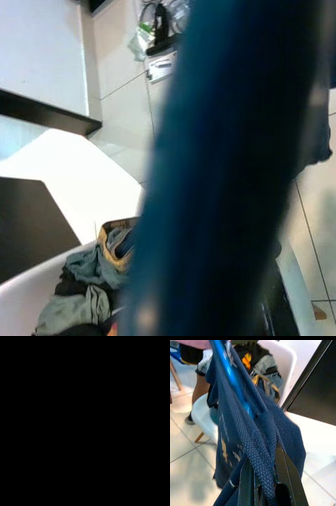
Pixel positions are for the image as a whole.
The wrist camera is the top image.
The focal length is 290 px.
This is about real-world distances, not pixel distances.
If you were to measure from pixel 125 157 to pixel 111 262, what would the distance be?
797mm

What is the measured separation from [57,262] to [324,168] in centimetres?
74.2

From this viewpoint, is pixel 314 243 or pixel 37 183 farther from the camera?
pixel 37 183

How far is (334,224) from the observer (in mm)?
767

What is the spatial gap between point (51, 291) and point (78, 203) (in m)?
0.788

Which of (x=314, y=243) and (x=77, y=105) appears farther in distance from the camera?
(x=77, y=105)

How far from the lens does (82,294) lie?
0.488 meters

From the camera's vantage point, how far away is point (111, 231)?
0.539m

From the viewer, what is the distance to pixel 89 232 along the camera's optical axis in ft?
4.253

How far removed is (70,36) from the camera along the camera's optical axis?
1.316 m

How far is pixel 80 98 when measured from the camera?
4.097 feet

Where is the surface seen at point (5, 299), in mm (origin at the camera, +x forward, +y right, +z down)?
(561, -310, 252)

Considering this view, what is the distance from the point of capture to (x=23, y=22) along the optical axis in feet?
3.795

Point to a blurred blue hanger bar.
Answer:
[227,168]

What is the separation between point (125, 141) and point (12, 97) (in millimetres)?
434

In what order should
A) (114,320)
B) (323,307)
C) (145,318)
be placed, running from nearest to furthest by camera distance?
(145,318), (114,320), (323,307)

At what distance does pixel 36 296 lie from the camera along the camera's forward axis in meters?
0.578

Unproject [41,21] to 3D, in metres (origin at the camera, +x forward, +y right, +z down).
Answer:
(1.223, -0.532, -0.618)
